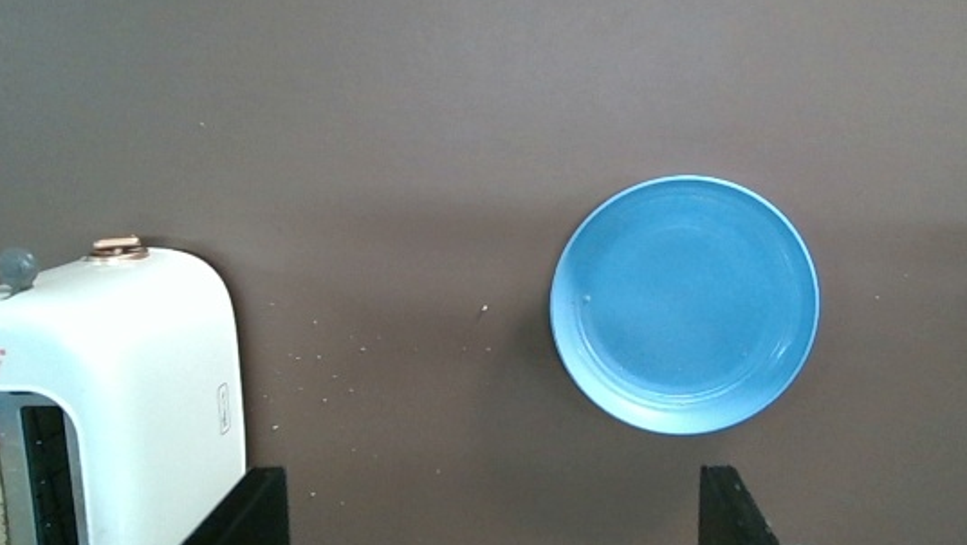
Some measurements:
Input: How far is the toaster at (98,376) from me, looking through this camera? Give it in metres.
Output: 0.393 metres.
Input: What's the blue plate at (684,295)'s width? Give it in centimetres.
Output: 19.7 centimetres.
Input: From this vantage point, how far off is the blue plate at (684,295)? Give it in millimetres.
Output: 534 millimetres.
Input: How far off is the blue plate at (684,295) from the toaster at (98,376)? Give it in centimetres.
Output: 38.8 centimetres.
